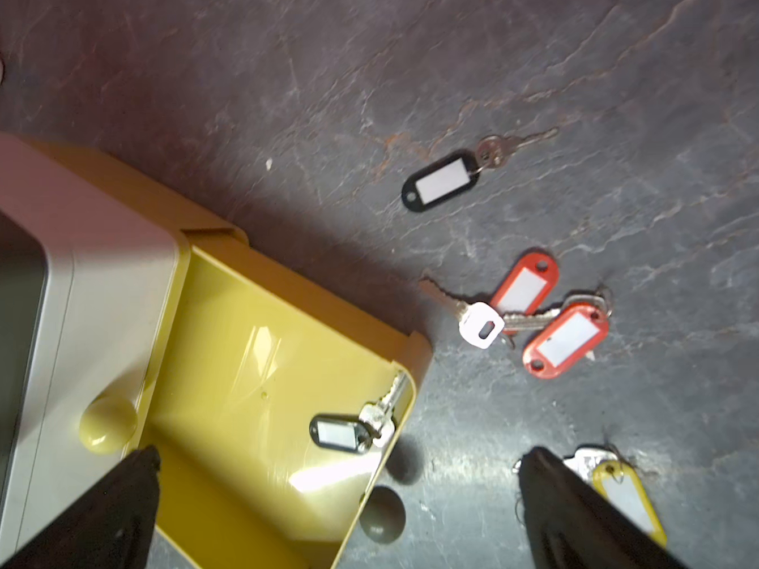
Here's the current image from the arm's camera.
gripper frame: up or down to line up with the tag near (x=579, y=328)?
Down.

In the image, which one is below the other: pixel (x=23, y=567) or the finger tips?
Pixel (x=23, y=567).

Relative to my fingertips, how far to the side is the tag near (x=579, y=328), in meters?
Right 0.132m.

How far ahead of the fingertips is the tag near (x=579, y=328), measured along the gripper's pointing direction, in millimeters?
107mm.

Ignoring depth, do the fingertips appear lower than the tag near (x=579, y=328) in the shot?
Yes.

